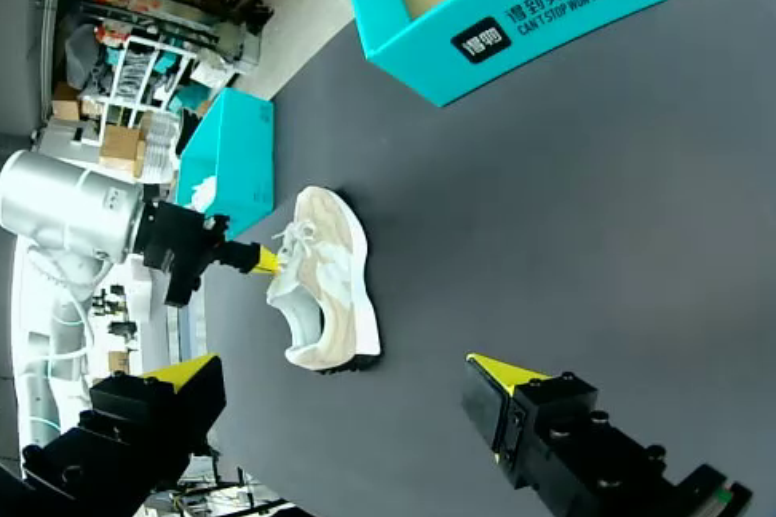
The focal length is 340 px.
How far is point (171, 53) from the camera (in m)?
2.82
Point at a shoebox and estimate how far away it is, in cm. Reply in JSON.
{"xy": [224, 179], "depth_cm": 64.7}
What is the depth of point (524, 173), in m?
0.32
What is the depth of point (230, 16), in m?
2.93
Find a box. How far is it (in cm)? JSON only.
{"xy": [118, 155], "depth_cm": 237.1}
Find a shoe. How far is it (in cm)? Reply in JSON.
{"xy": [316, 291], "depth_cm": 42.6}
